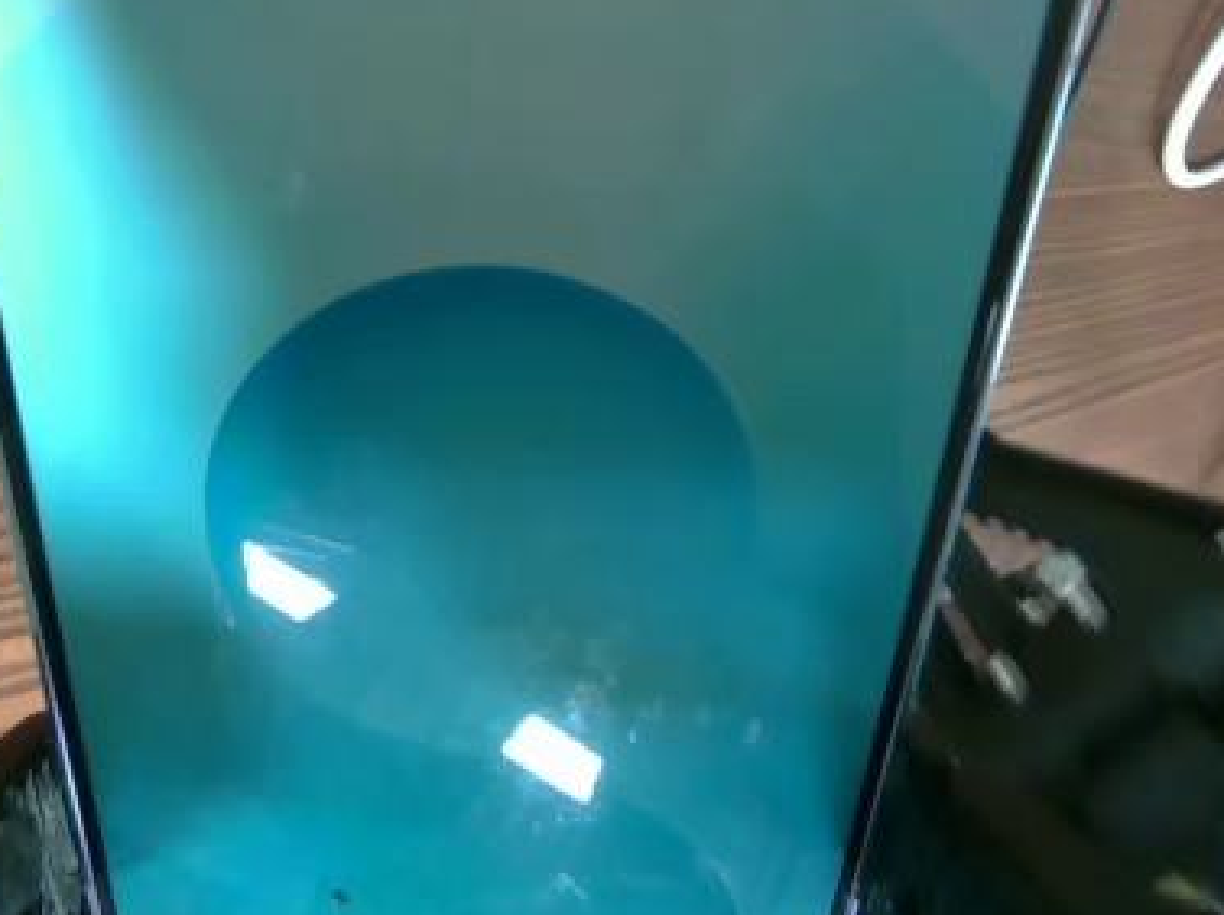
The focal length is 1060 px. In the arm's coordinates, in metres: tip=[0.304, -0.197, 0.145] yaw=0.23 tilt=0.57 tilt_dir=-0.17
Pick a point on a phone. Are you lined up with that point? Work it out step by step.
Phone: pixel (495, 137)
Where the gripper would land: (464, 766)
Gap right in the image ≈ 0.008 m
Gap up in the image ≈ 0.056 m
Image right, in the arm's axes = (cos(yaw), sin(yaw)) = (cos(0.23), sin(0.23)) = (0.974, 0.228)
Image up, in the arm's axes = (-sin(yaw), cos(yaw)) = (-0.228, 0.974)
Move = gap right × image right + gap up × image up = 0.008 × (0.974, 0.228) + 0.056 × (-0.228, 0.974) = (-0.005, 0.056) m
Target = tip + move = (0.304, -0.197) + (-0.005, 0.056) = (0.299, -0.141) m
Length of the move = √((-0.005)² + 0.056²) = 0.056 m
Lined up (within 0.02 m)? 0.056 ≥ 0.02, so no
